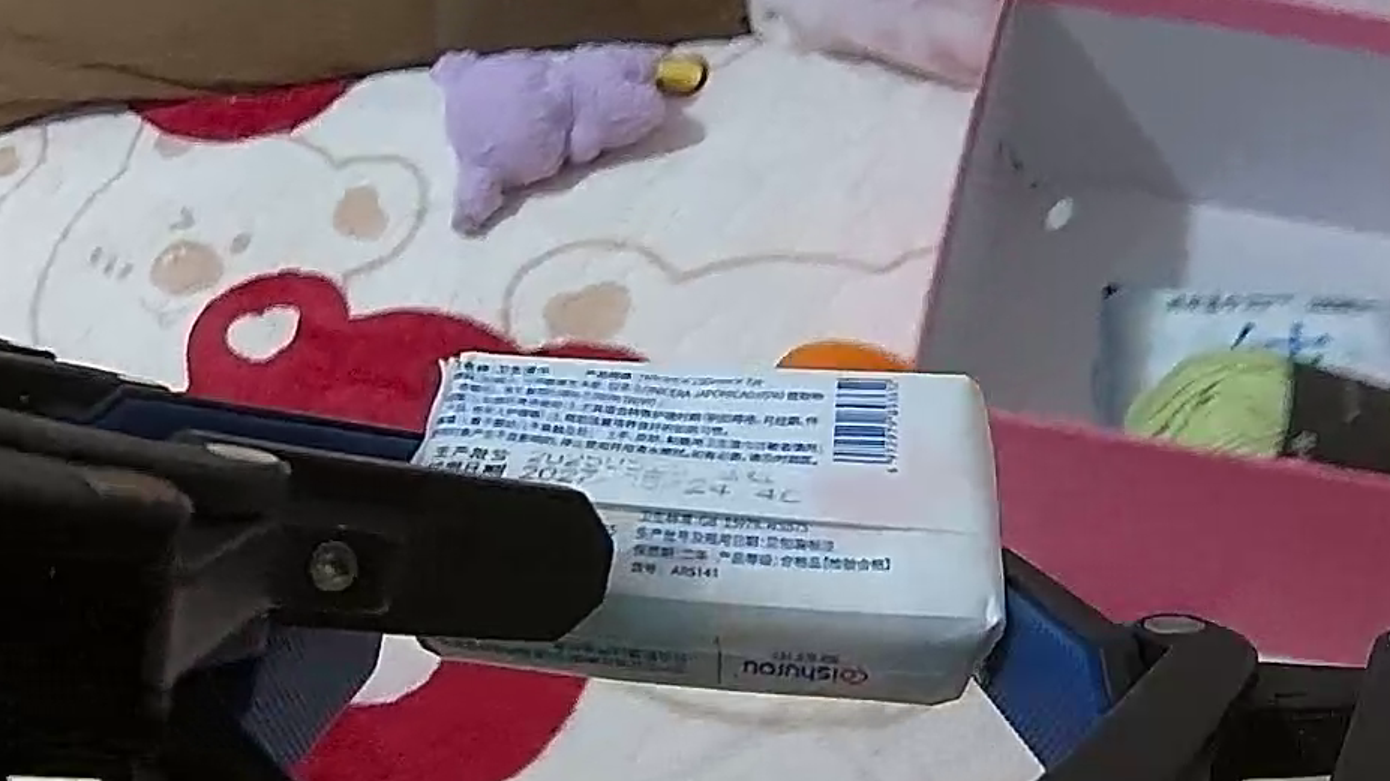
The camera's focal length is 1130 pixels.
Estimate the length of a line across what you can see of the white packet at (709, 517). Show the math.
True size ~ 3.8 cm
Edge pixels: (703, 687), (716, 369)
Apparent size = sqrt((716 - 703)**2 + (687 - 369)**2) = 318 px
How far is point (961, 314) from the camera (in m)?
0.341
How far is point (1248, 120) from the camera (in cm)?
38.7
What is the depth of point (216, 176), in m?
0.554
